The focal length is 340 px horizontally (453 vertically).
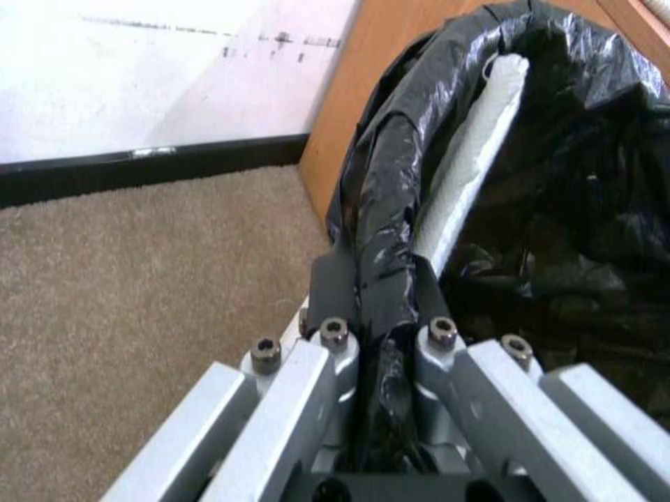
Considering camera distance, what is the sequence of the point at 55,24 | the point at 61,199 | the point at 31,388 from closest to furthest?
1. the point at 55,24
2. the point at 31,388
3. the point at 61,199

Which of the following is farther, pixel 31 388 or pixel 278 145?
pixel 278 145

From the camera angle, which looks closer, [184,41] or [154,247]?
[184,41]

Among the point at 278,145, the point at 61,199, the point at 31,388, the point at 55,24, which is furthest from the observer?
the point at 278,145

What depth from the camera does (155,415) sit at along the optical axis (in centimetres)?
40.1

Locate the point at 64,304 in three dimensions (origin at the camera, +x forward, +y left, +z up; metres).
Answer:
(0.402, 0.321, -0.050)

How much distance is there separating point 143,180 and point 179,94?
0.396 ft

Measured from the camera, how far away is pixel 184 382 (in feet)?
1.407

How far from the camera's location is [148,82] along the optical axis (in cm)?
40.5

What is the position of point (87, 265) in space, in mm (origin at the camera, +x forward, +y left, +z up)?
(429, 313, -16)

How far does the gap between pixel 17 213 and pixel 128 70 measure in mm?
198

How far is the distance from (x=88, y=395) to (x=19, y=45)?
0.275m

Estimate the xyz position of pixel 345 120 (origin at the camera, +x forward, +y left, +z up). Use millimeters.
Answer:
(549, -18, 154)

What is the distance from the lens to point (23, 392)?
1.175 feet

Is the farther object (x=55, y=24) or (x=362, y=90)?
(x=362, y=90)

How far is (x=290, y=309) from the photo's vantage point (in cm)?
53.9

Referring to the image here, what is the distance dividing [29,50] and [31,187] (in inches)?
5.71

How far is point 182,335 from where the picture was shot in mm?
449

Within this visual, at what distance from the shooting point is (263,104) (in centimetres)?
52.8

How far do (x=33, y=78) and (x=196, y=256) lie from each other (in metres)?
0.233

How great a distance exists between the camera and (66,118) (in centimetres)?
38.5

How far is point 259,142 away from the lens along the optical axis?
577mm

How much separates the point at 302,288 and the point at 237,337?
0.414ft
